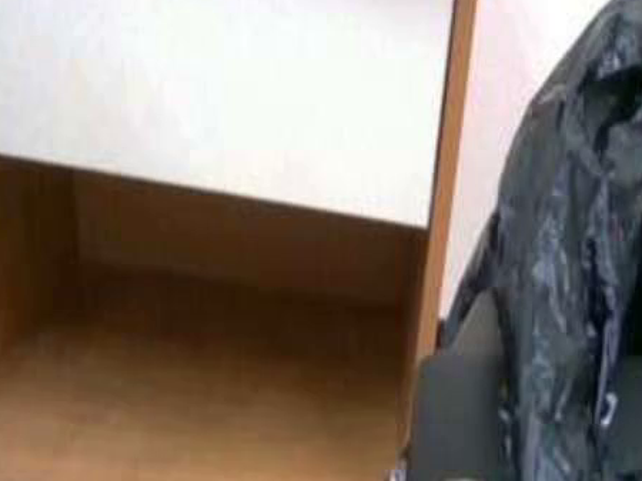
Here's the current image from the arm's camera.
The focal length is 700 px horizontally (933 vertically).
### Determine whether point (357,367) or point (612,173) is closer to the camera.
Point (612,173)

### How long would a straight line from point (478,447) to point (17,17) be?
Roughly 16.5 in

### How far is point (203,153) from where the picture was taken?
Roughly 18.5 in

### Quick check: how far is point (478,353) from point (203,153)?
Roughly 14.4 in

### How far does point (357,367) sit from point (622,139)?
Roughly 24.2 in

### How far from the camera would you say point (478,353) is?
Roughly 4.8 in

